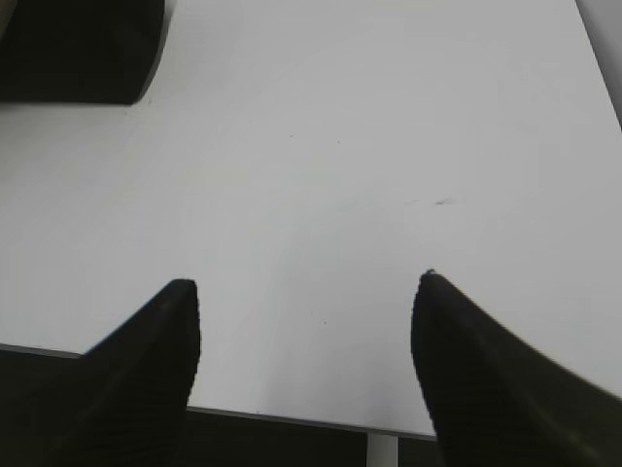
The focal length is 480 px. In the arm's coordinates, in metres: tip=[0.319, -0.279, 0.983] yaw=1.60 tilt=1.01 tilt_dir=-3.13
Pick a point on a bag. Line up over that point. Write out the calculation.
Bag: pixel (79, 50)
Going straight down, the gripper lands at: (293, 442)
Error right in the picture ≈ -0.178 m
Error up in the picture ≈ 0.290 m
Picture right, in the arm's axes = (cos(yaw), sin(yaw)) = (cos(1.60), sin(1.60)) = (-0.029, 1.000)
Picture up, in the arm's axes = (-sin(yaw), cos(yaw)) = (-1.000, -0.029)
Move = error right × picture right + error up × picture up = -0.178 × (-0.029, 1.000) + 0.290 × (-1.000, -0.029) = (-0.285, -0.186) m
Target = tip + move = (0.319, -0.279) + (-0.285, -0.186) = (0.034, -0.465) m
Distance to move = √((-0.285)² + (-0.186)²) = 0.340 m
Lined up before moving (within 0.02 m)? 0.340 ≥ 0.02, so no
